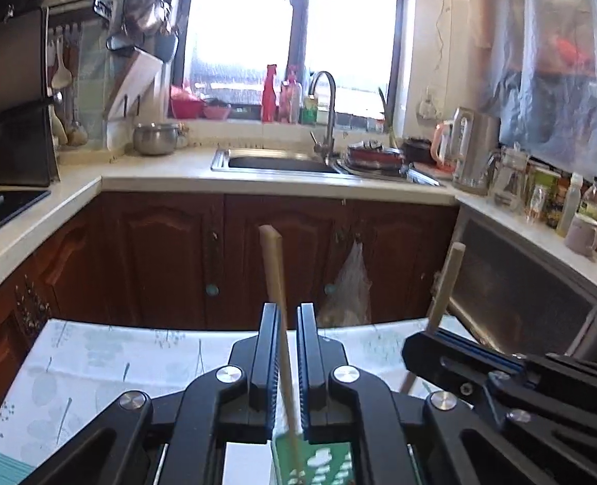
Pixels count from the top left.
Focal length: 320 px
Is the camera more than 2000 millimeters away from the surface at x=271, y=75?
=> No.
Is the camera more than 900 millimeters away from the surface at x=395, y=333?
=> No.
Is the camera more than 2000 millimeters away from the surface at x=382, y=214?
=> No.
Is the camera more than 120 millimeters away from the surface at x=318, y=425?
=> No.
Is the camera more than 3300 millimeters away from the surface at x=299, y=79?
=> No.
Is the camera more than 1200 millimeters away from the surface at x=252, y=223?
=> No.
